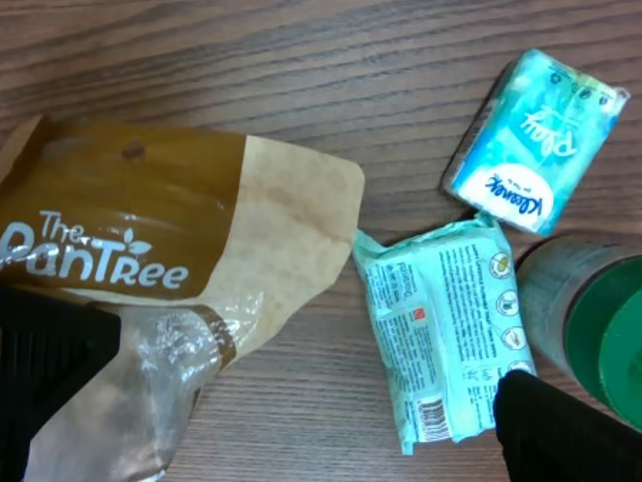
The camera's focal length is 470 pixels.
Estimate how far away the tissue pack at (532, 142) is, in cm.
20.7
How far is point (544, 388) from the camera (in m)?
0.082
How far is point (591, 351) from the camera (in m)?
0.171
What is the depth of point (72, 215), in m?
0.132
